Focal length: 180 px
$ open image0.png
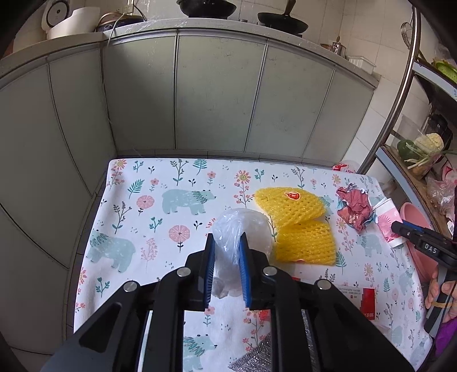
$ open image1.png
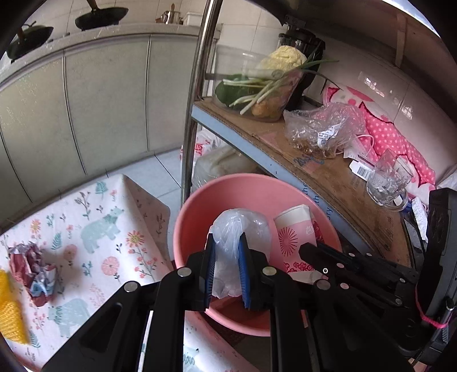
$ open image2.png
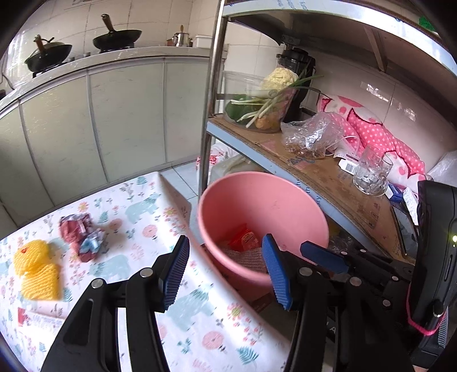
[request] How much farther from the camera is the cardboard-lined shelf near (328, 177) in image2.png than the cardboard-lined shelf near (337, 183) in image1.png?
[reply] 71 mm
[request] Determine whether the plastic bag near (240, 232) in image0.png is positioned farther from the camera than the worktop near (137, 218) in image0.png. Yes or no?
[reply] no
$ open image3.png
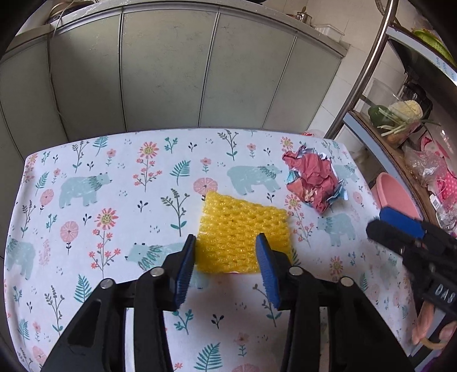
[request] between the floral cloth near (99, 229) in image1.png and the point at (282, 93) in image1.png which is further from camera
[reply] the point at (282, 93) in image1.png
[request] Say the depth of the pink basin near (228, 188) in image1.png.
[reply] 263 mm
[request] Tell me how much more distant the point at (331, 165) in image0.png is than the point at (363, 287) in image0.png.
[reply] 1014 mm
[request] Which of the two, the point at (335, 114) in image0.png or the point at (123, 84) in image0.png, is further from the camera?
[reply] the point at (335, 114) in image0.png
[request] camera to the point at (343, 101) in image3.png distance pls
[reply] 785 mm
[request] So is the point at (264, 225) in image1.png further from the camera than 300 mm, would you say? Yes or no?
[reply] no
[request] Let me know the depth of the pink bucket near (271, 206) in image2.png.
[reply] 394 mm
